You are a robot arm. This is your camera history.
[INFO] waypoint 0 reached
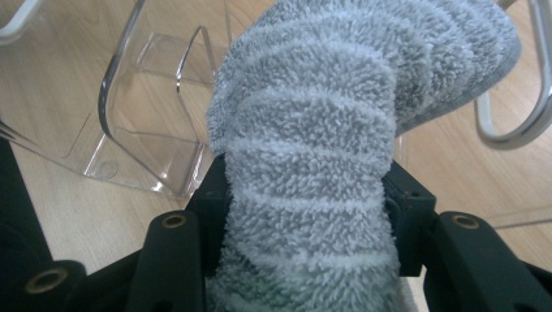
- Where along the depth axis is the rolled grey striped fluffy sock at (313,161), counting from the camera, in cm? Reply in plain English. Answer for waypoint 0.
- Around 7.1 cm.
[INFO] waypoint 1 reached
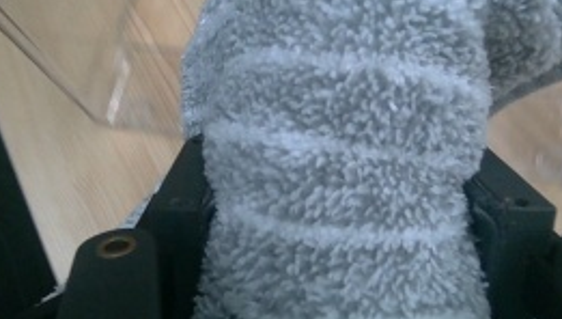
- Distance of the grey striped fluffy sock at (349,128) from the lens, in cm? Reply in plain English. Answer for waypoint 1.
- I'd estimate 7.0 cm.
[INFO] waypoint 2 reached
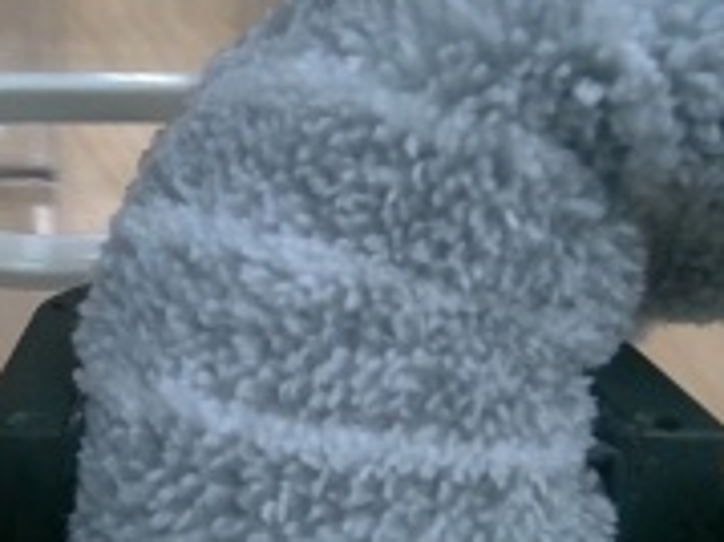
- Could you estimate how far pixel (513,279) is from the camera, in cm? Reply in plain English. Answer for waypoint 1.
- Around 7.3 cm.
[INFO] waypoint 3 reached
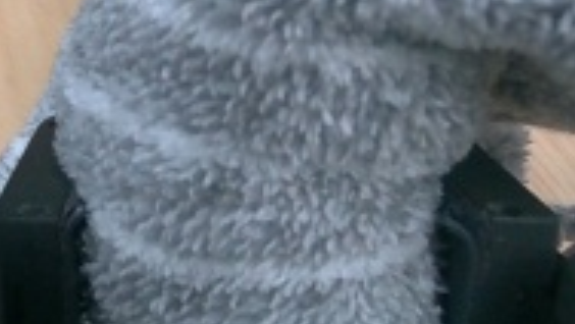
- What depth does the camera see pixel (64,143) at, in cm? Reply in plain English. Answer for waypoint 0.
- Pixel (64,143) sits about 22.3 cm away.
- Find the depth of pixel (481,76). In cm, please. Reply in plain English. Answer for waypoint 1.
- Pixel (481,76) sits about 7.3 cm away.
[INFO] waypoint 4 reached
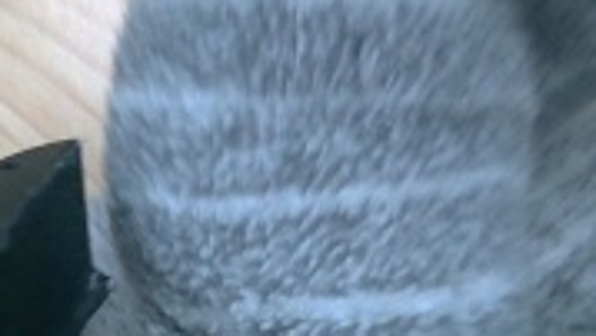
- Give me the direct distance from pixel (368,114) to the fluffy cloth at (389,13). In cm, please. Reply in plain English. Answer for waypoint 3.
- The distance is about 1.1 cm.
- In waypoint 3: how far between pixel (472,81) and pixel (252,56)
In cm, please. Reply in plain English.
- Roughly 2.5 cm.
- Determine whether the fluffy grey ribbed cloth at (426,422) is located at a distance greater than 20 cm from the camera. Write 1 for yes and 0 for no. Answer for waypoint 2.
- 0
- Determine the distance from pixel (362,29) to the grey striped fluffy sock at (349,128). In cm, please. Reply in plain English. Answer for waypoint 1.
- Close to 1.5 cm.
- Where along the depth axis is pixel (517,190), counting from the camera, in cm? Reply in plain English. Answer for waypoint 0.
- 22.9 cm, roughly.
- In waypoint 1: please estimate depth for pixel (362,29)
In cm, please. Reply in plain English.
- 6.9 cm, roughly.
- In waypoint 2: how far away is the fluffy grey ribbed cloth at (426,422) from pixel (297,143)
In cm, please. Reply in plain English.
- Close to 2.4 cm.
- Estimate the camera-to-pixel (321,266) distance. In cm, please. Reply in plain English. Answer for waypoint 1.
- Its depth is about 6.7 cm.
